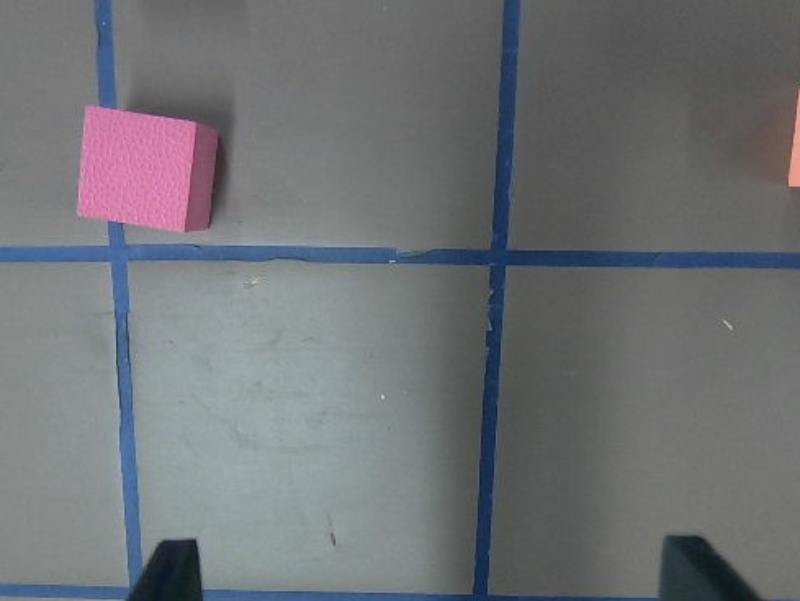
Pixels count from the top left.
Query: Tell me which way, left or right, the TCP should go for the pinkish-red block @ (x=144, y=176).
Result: left
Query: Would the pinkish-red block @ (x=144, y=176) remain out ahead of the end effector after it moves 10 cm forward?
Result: yes
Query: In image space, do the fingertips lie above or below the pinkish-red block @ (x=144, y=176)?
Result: below
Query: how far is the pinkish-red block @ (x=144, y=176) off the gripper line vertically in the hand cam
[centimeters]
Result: up by 8.5 cm
